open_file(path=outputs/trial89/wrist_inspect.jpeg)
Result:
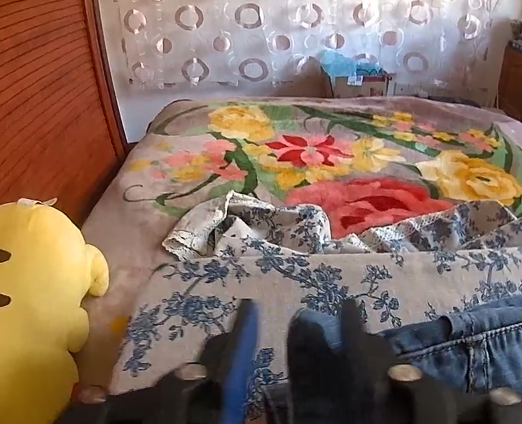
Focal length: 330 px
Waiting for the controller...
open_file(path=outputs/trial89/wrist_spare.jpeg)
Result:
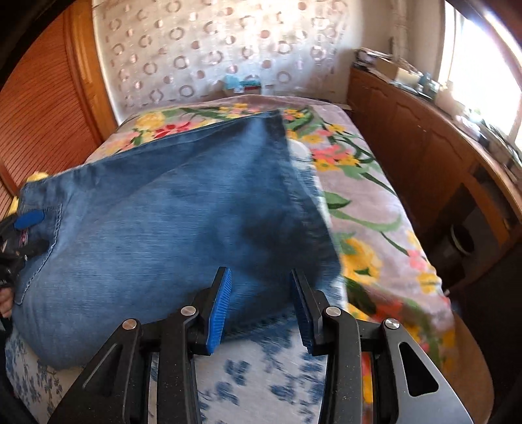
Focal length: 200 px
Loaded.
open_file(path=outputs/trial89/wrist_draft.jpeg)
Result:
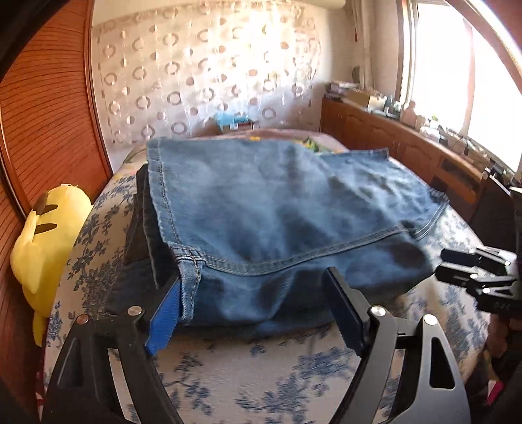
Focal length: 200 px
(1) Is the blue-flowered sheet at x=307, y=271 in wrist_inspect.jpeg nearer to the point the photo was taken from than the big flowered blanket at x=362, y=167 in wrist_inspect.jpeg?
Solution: yes
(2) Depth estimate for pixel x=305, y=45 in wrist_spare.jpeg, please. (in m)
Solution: 1.57 m
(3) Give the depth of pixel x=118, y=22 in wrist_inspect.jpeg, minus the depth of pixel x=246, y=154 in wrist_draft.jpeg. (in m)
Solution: 1.23 m
